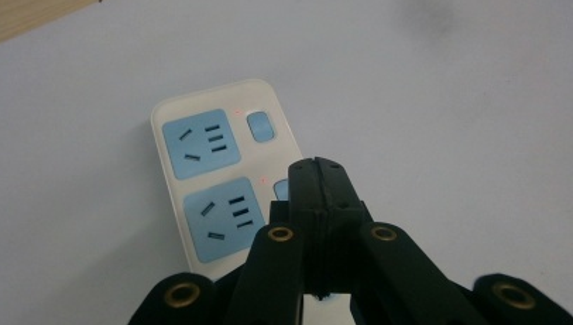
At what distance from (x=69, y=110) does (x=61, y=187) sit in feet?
0.163

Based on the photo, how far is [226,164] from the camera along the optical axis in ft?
0.511

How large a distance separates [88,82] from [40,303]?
13.0 centimetres

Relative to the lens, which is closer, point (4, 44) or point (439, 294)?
point (439, 294)

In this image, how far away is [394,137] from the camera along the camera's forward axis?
21.0 cm

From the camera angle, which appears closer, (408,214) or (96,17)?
(408,214)

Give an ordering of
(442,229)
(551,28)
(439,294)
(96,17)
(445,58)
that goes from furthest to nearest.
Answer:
(551,28)
(445,58)
(96,17)
(442,229)
(439,294)

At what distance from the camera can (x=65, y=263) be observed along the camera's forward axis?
0.156m

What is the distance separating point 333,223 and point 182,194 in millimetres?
93

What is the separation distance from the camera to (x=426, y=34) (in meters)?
0.249

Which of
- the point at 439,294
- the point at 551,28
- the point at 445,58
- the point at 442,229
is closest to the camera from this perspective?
the point at 439,294

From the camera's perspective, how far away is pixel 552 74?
25.2 centimetres

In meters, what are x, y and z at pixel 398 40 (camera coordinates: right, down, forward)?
(0.089, -0.097, 0.243)

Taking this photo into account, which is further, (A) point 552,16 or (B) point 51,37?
(A) point 552,16

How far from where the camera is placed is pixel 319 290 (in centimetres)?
8.0

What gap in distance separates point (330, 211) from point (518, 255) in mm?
182

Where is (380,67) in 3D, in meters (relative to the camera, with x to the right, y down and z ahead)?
(0.071, -0.072, 0.230)

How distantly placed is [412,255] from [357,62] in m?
0.192

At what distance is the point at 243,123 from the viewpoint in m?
0.166

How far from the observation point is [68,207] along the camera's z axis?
6.56 inches

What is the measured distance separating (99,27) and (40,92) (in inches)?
2.39

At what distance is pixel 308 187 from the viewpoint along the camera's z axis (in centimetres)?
8.9

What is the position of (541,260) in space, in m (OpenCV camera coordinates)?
(0.160, 0.062, 0.191)
